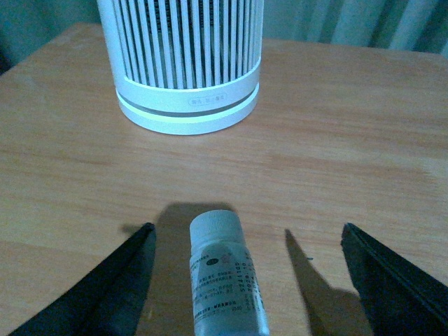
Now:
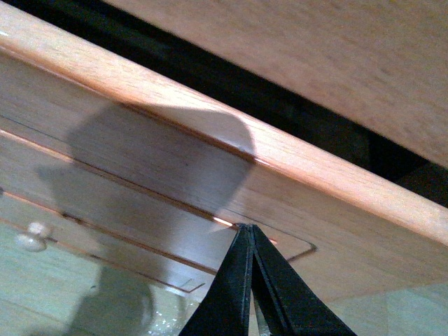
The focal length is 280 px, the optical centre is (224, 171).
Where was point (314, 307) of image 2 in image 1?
on the gripper
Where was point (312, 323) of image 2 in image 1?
on the gripper
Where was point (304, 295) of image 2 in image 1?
on the gripper
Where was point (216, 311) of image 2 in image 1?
on the gripper
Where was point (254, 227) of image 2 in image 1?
on the gripper
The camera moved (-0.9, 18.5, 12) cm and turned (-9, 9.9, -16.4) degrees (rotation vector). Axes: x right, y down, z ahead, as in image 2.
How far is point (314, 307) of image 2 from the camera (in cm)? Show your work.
In image 1: it moves with the camera, so can't triangulate
Estimated depth ~ 6.3 cm
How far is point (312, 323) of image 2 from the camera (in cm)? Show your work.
In image 1: it moves with the camera, so can't triangulate
Estimated depth ~ 5.9 cm
